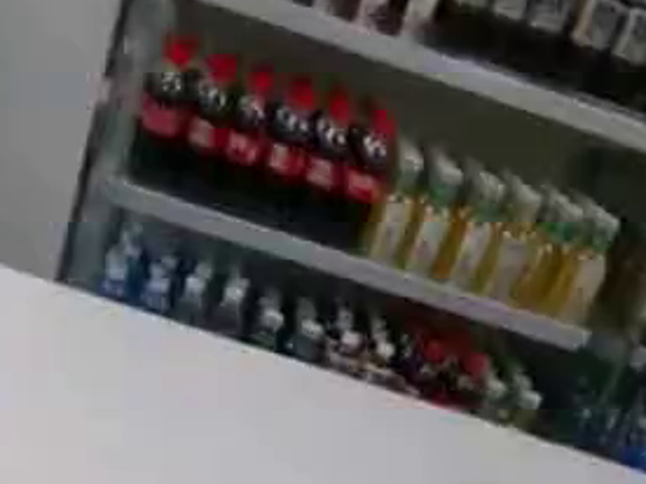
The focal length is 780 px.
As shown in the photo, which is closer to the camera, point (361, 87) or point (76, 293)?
point (76, 293)

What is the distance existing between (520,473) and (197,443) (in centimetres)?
26.5

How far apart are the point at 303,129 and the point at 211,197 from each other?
196 millimetres

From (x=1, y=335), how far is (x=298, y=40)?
120.7 cm

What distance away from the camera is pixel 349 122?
1377 mm

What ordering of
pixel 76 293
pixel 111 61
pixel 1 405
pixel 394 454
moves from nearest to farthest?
pixel 1 405 < pixel 394 454 < pixel 76 293 < pixel 111 61

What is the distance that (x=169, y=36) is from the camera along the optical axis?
1.56 metres

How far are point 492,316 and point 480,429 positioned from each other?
75.8 cm

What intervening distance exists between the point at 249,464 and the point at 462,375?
3.318 ft

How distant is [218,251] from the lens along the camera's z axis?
154.6 centimetres

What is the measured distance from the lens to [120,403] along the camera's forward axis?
48.5 cm

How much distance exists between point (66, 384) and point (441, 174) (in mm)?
998

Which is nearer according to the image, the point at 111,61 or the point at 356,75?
the point at 111,61

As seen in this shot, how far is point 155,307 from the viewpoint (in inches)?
53.47

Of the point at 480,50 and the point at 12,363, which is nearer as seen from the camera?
the point at 12,363

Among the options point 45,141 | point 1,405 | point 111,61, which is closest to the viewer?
point 1,405

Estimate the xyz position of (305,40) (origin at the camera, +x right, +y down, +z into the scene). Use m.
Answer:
(-0.041, -0.402, 1.616)

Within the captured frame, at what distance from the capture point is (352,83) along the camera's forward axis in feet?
5.41

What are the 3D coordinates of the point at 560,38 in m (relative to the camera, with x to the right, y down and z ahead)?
(0.391, -0.336, 1.384)

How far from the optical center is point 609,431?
1394mm

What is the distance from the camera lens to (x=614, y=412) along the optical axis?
1.37 meters

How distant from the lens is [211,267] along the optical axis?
1.48 meters

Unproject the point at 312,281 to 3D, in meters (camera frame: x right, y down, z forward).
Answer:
(-0.026, 0.085, 1.617)
